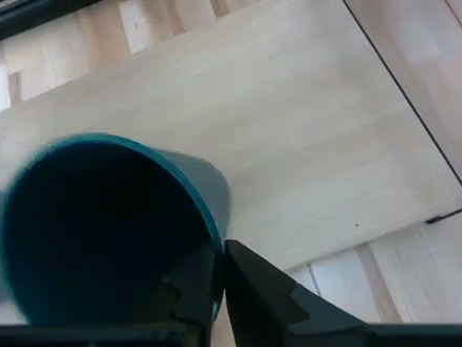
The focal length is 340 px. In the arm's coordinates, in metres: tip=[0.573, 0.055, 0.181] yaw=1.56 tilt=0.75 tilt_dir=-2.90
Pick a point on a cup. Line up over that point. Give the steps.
Cup: pixel (105, 233)
Going straight down, the gripper lands at: (218, 253)
Offset right in the image: about -0.062 m
Offset up in the image: about 0.021 m
Image right, in the arm's axes = (cos(yaw), sin(yaw)) = (cos(1.56), sin(1.56)) = (0.011, 1.000)
Image up, in the arm's axes = (-sin(yaw), cos(yaw)) = (-1.000, 0.011)
Move = offset right * image right + offset up * image up = -0.062 * (0.011, 1.000) + 0.021 * (-1.000, 0.011) = (-0.022, -0.062) m
Goal = tip + move = (0.573, 0.055) + (-0.022, -0.062) = (0.551, -0.007) m
Distance to move = sqrt((-0.022)^2 + (-0.062)^2) = 0.066 m
Lined up already (within 0.02 m)? 0.066 >= 0.02, so no
